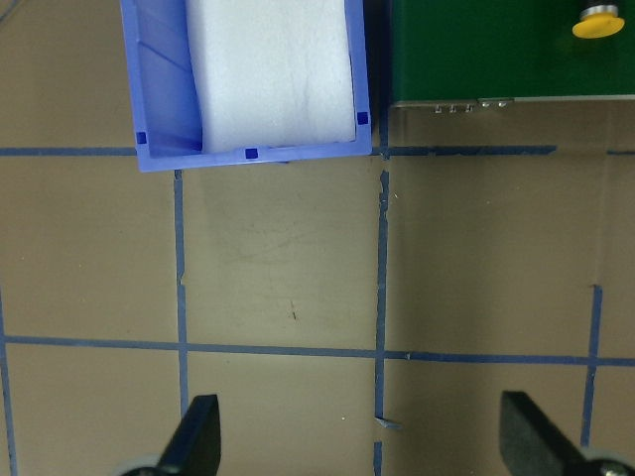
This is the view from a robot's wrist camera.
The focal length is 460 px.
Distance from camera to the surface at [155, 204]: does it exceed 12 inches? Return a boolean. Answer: true
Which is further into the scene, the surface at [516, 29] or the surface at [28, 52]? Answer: the surface at [28, 52]
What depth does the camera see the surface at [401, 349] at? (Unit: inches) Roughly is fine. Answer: about 21 inches
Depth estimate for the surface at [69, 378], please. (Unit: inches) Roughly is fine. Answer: about 23 inches
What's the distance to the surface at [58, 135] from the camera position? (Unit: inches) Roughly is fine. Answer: about 21 inches
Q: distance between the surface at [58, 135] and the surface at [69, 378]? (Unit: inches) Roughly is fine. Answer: about 12 inches
